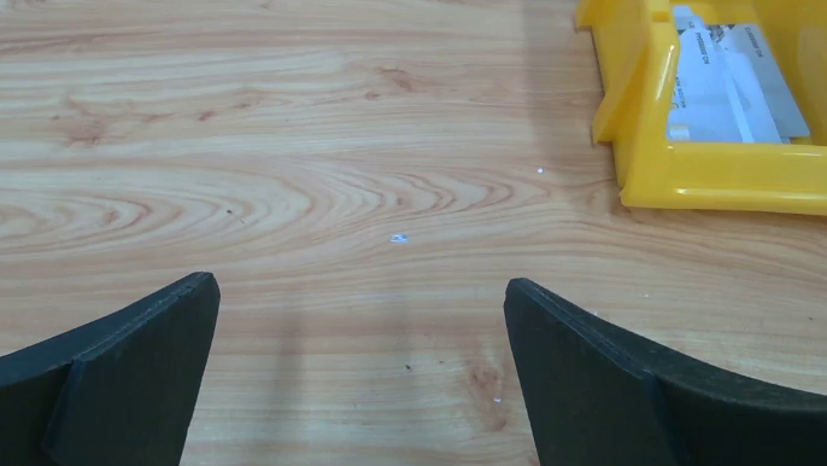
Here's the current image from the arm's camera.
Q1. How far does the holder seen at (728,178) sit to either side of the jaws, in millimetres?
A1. Right: 154mm.

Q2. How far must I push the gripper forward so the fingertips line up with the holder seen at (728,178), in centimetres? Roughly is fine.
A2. Roughly 7cm.

